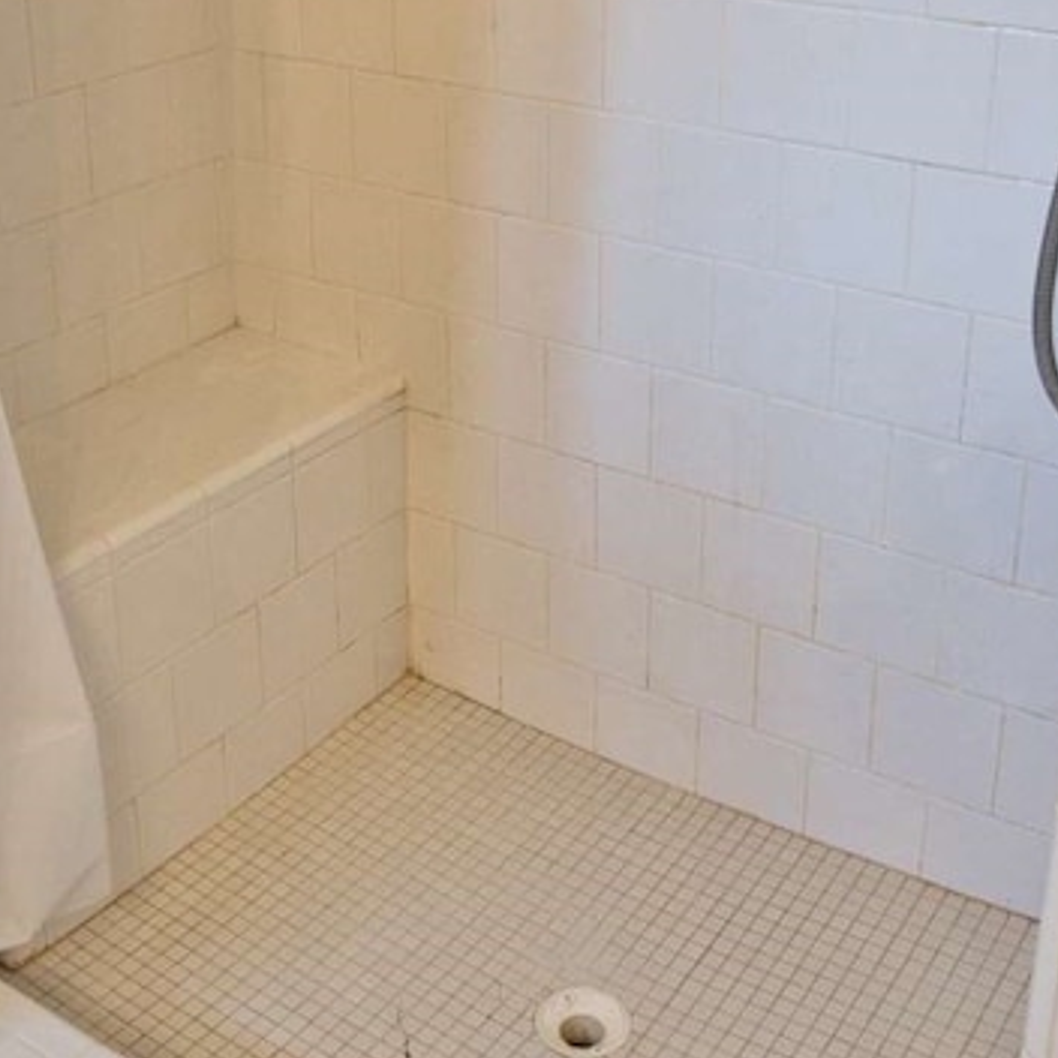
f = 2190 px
What's the depth of the built-in shower bench in this frame? -> about 2.25m
